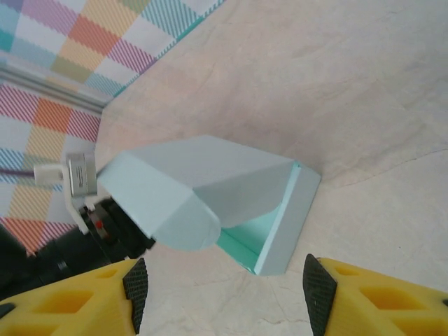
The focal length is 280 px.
How far is the box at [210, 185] displaced sideways from the gripper fingers? Round it. 0.01 m to the left
How far must I push the gripper forward so the fingertips line up with the box? Round it. 0.09 m
